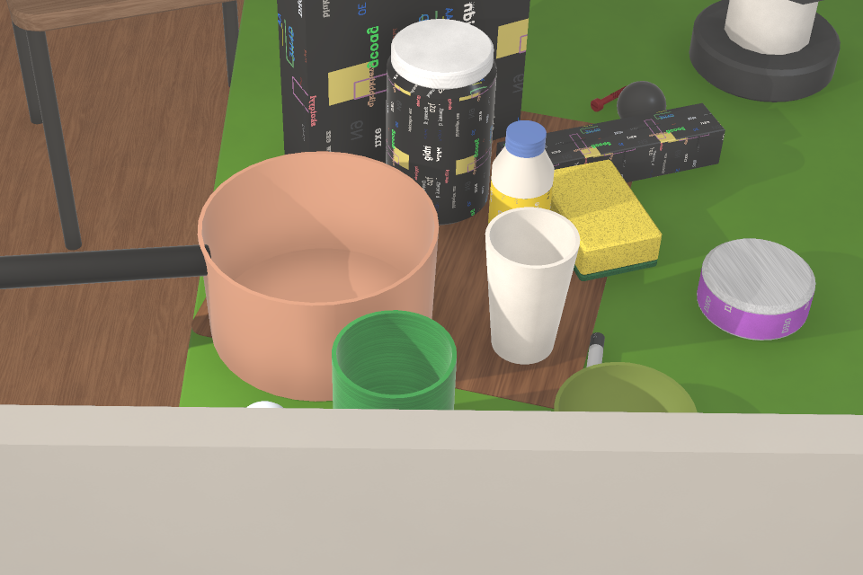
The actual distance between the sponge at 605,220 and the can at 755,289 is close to 13cm.
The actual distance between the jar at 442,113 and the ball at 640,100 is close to 23cm.
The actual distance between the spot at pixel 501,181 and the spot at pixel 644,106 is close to 21cm.
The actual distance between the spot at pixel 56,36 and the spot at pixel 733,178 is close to 205cm.
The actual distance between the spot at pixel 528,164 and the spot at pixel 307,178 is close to 17cm.
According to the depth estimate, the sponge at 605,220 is 115cm from the camera.
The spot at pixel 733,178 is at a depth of 125cm.
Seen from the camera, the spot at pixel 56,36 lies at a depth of 298cm.
